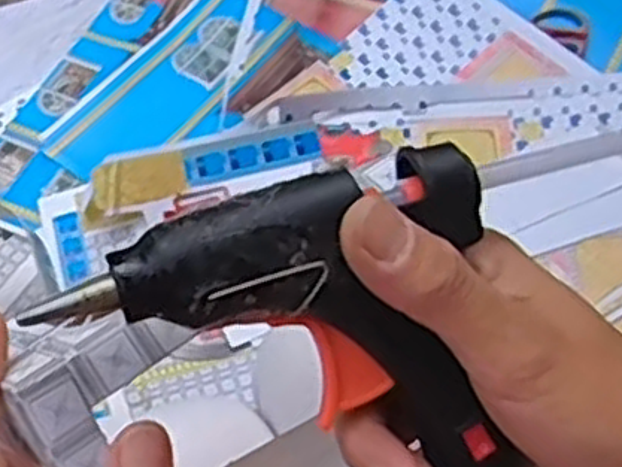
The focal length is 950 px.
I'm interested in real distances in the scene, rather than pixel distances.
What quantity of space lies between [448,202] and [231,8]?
1059 millimetres

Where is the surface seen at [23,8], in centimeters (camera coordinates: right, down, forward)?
(-39.3, -30.8, 128.3)

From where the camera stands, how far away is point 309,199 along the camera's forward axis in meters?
0.247

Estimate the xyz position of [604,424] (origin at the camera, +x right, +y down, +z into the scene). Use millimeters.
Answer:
(76, 49, 248)

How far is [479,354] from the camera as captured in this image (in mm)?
246

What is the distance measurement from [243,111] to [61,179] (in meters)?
0.249

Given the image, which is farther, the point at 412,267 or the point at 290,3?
the point at 290,3

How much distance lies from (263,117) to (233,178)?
0.303ft

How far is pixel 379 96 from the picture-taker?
114.8 cm

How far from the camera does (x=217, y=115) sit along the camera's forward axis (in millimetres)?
1169

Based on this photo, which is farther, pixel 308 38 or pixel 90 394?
pixel 308 38

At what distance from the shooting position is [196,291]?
0.239m

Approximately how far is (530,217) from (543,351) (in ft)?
2.728

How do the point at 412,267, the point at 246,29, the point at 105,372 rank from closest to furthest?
the point at 412,267
the point at 105,372
the point at 246,29

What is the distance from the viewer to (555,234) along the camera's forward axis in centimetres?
105.4

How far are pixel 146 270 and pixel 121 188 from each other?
2.747 feet

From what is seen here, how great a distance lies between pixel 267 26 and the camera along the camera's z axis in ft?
4.064

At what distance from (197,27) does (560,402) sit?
1.047 meters

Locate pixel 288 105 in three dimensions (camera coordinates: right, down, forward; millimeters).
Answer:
(-27, -155, 1148)

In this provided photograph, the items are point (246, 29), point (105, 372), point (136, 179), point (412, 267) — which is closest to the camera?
point (412, 267)

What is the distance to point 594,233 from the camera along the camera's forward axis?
104.0 cm

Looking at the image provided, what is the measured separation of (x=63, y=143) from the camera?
45.44 inches
